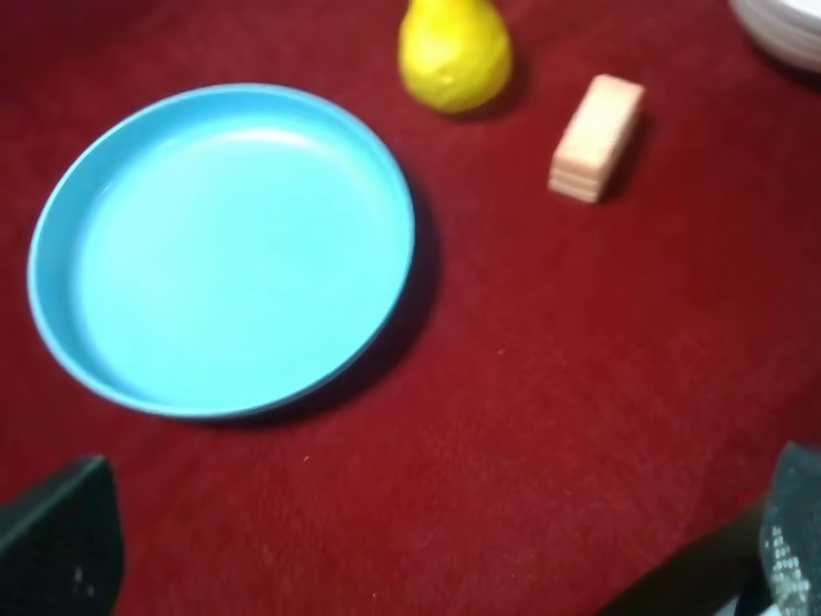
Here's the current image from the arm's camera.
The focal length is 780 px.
width of the blue plate in scene:
211 millimetres
depth at the blue plate:
461 millimetres
